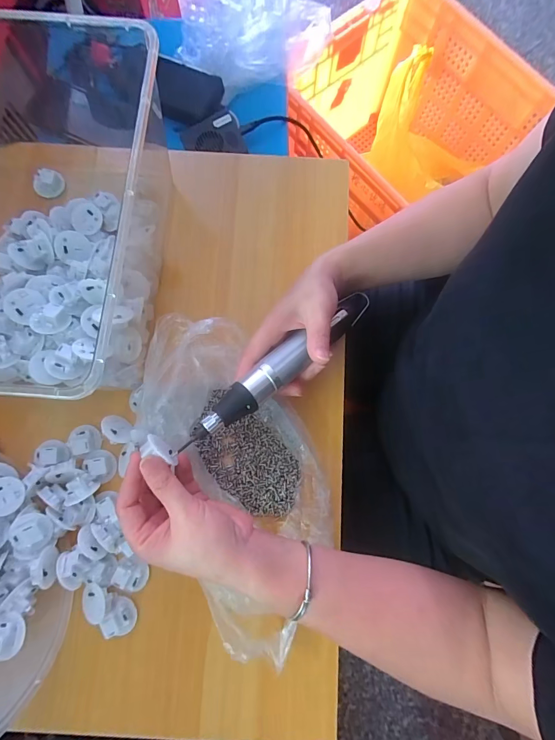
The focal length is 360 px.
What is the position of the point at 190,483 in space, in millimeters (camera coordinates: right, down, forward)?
(-77, 101, 318)

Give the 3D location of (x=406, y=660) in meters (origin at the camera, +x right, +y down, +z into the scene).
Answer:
(0.092, 0.208, 0.257)

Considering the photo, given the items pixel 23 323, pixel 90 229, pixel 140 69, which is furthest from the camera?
pixel 140 69

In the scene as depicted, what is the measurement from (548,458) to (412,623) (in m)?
0.162

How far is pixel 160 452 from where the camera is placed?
283 millimetres

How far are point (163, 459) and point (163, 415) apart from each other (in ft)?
0.167

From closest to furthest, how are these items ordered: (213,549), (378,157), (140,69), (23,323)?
(213,549)
(23,323)
(140,69)
(378,157)

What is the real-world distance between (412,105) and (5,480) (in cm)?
104.5

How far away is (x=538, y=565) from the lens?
18.1 centimetres

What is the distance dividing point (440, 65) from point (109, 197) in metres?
1.034

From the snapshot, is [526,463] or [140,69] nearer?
[526,463]

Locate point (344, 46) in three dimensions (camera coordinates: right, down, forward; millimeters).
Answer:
(153, -743, 825)

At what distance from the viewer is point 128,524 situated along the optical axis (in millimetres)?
271

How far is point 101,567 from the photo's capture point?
0.332m

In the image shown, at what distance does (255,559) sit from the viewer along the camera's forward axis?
10.28 inches

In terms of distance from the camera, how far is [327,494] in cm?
33.9

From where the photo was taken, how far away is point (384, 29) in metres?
0.924

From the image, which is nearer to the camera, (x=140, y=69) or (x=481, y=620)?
(x=481, y=620)

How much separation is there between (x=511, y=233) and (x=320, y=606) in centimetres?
28.8

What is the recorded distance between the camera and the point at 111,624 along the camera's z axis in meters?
0.323

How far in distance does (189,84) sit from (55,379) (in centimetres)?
50.1

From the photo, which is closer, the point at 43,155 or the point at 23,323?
the point at 23,323

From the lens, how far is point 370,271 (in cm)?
36.8
